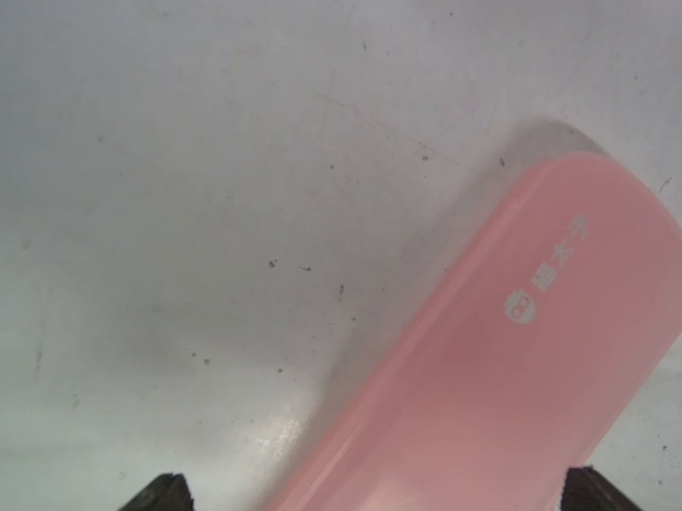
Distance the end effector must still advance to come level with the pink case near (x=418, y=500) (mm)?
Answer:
29 millimeters in the pointing direction.
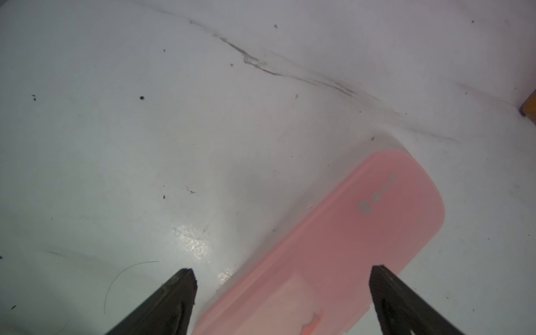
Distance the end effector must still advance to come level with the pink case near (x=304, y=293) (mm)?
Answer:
27 millimeters in the pointing direction.
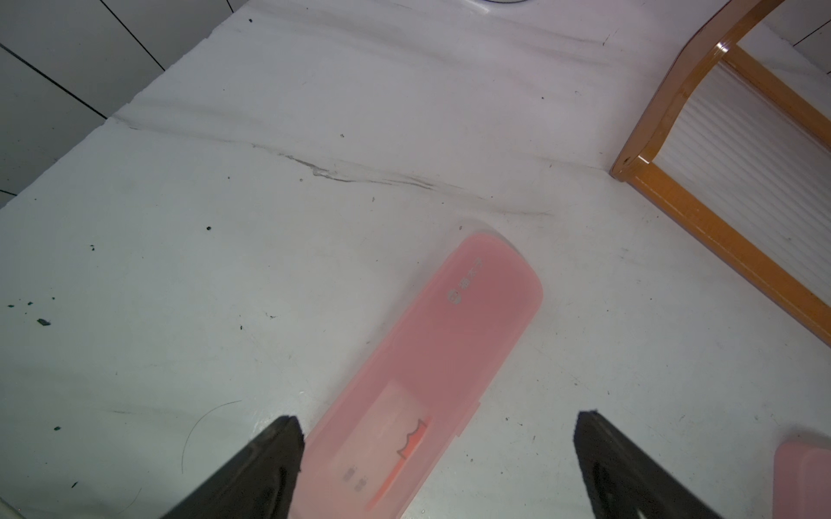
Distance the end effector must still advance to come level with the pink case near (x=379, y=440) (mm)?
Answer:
61 millimeters in the pointing direction.
